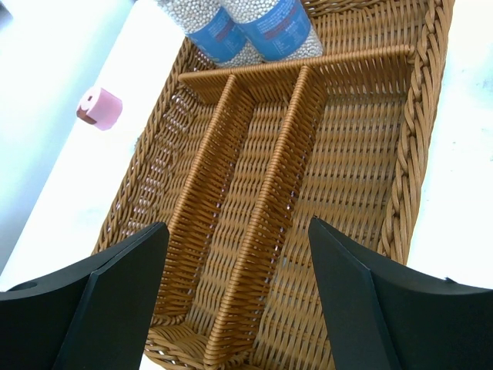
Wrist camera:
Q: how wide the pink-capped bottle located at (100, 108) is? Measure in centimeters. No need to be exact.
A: 5 centimeters
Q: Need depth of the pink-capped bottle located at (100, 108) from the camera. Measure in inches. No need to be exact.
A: 14 inches.
